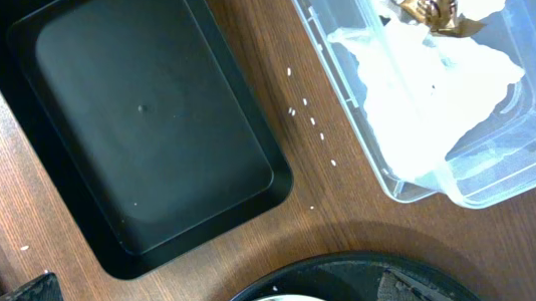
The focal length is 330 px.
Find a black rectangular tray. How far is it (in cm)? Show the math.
Position in the image: (111, 64)
Endpoints: (34, 147), (227, 48)
Size in the image = √((227 − 34)² + (147 − 48)²) = 217 px
Actual size ≈ 19.5 cm
Depth = focal length × actual size / size in the image = 330 × 19.5 / 217 = 29.7 cm
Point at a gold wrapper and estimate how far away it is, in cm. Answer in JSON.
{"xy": [435, 12], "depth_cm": 29.1}
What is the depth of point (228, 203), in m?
0.323
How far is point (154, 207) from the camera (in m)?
0.321
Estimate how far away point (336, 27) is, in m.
0.305
